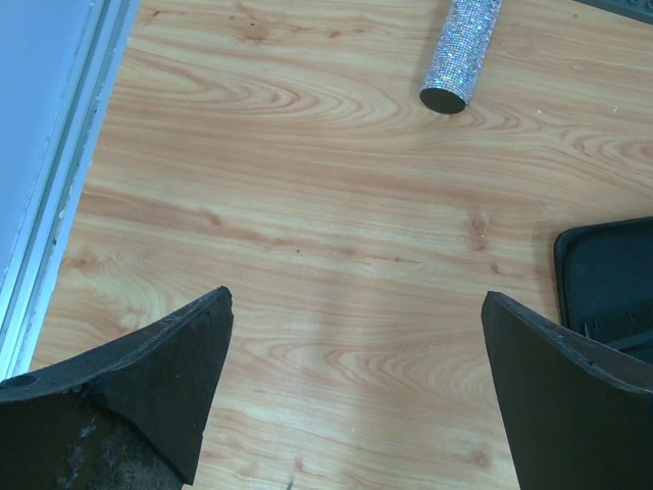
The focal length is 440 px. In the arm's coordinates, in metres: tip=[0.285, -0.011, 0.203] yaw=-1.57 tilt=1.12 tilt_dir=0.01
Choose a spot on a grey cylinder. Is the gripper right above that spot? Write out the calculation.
Grey cylinder: at (444, 70)
Spot straight below the gripper: (361, 329)
Gap right in the image: about 0.062 m
Gap up in the image: about 0.193 m
Image right, in the arm's axes = (cos(yaw), sin(yaw)) = (cos(-1.57), sin(-1.57)) = (0.001, -1.000)
Image up, in the arm's axes = (-sin(yaw), cos(yaw)) = (1.000, 0.001)
Move = gap right * image right + gap up * image up = 0.062 * (0.001, -1.000) + 0.193 * (1.000, 0.001) = (0.193, -0.062) m
Target = tip + move = (0.285, -0.011) + (0.193, -0.062) = (0.478, -0.073) m
Distance to move = sqrt(0.193^2 + (-0.062)^2) = 0.203 m
Lined up (within 0.02 m)? 0.203 >= 0.02, so no
